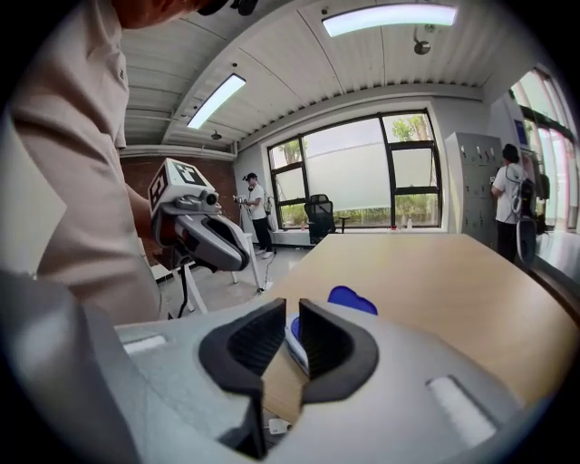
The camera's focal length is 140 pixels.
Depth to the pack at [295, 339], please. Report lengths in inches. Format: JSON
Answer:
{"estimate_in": 8.5}
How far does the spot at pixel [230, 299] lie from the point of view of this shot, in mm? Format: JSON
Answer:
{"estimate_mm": 1587}
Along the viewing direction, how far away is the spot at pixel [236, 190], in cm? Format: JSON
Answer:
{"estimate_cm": 381.9}
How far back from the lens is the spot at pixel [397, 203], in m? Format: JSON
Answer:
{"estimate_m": 2.170}
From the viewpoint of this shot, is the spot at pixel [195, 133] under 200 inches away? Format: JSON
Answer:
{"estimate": true}
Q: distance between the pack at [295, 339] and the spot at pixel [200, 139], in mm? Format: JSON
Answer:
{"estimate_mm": 3960}
